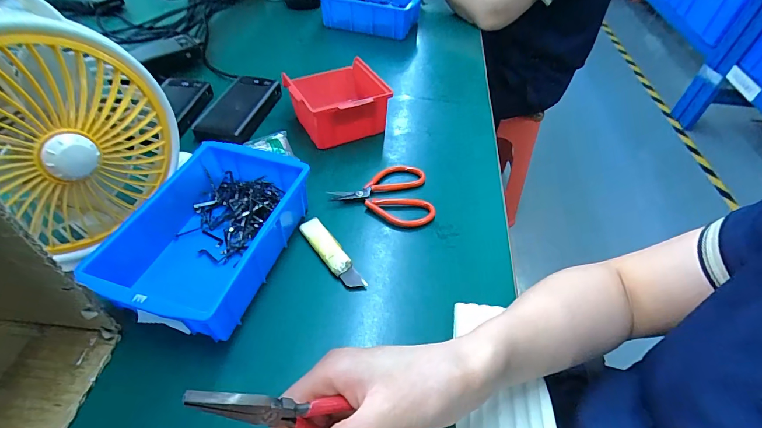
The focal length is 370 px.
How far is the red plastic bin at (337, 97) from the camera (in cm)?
54.9
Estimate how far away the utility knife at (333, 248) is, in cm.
40.1
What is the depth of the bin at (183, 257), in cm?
38.0
